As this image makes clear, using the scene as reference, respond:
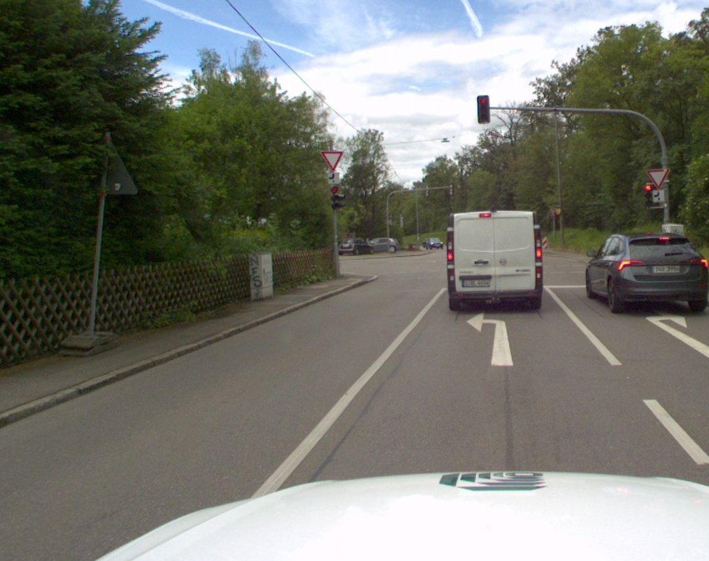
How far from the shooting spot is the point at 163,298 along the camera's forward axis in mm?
13113

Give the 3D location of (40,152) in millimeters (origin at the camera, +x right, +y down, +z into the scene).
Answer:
(-3901, -1669, 9086)

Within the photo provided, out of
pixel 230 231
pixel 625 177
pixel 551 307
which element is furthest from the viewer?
pixel 625 177

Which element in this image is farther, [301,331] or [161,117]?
[301,331]

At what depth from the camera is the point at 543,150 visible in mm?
67982

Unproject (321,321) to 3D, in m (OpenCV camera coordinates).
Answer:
(-0.48, 0.73, 12.14)

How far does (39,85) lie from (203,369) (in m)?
4.25

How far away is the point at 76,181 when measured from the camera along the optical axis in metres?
9.16

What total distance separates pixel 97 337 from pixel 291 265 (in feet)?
31.6

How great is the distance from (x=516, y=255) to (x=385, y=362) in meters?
5.01

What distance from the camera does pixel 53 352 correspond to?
946 cm

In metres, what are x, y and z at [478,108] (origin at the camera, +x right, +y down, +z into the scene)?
(4.52, -6.11, 22.01)

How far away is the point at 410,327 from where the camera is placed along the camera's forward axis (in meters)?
10.4

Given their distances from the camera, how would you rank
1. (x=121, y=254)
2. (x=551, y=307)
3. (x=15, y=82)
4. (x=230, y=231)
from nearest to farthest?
1. (x=15, y=82)
2. (x=551, y=307)
3. (x=121, y=254)
4. (x=230, y=231)

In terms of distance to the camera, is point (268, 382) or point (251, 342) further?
point (251, 342)

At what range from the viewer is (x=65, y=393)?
7292mm

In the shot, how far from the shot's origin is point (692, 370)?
6147 mm

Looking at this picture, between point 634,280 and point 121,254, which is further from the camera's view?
point 121,254

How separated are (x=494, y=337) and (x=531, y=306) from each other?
3.75 metres

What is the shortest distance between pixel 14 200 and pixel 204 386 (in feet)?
12.5

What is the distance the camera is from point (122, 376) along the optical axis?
8215mm

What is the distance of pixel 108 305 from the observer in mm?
11353

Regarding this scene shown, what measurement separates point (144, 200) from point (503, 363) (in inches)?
265
